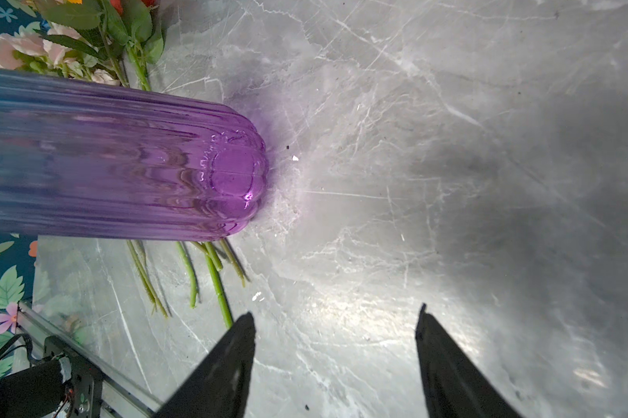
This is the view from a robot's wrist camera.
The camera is 16.5cm above the table.
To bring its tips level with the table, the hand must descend 8.1cm.
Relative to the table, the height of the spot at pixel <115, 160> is 9.9cm.
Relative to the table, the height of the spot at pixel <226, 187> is 3.9cm.
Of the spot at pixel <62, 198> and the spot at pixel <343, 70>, the spot at pixel <62, 198> is higher.
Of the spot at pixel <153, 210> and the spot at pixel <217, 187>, the spot at pixel <153, 210> is higher.
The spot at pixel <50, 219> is 11.8cm above the table.
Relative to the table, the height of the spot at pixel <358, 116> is 0.0cm.
